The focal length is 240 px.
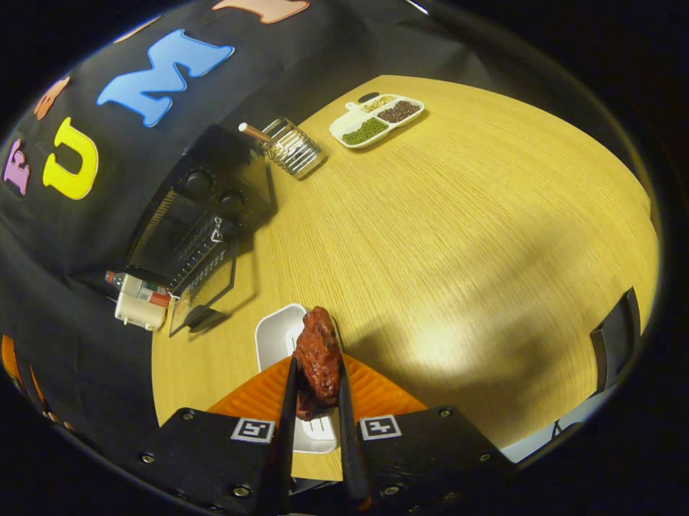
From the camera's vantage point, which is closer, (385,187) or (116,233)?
(385,187)

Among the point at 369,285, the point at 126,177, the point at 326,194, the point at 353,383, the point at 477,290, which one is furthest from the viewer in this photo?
the point at 126,177

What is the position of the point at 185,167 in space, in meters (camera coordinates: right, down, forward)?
(-0.206, -0.142, 0.232)

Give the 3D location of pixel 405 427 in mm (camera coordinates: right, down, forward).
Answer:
(25, 68, 59)

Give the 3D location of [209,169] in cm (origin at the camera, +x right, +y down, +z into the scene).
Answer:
(-17.9, -14.0, 25.3)

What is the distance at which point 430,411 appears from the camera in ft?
0.221

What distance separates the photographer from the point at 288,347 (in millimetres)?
209

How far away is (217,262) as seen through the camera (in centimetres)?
34.5

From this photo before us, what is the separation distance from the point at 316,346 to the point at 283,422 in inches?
2.17

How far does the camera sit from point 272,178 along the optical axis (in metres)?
0.435

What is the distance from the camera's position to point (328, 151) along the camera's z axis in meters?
0.351

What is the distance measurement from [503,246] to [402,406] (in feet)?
0.476

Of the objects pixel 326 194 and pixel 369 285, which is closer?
pixel 369 285

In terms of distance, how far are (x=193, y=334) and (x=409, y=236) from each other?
1.444 feet

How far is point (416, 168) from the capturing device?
23.0 cm

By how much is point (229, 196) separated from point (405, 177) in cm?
24.0

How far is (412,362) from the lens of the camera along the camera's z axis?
0.493 ft

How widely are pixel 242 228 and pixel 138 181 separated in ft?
1.651

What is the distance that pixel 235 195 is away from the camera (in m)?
0.299

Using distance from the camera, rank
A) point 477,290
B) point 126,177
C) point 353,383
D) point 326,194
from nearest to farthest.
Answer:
1. point 353,383
2. point 477,290
3. point 326,194
4. point 126,177

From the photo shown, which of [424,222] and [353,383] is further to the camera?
[424,222]

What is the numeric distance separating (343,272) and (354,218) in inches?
2.77

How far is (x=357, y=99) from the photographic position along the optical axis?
15.60 inches
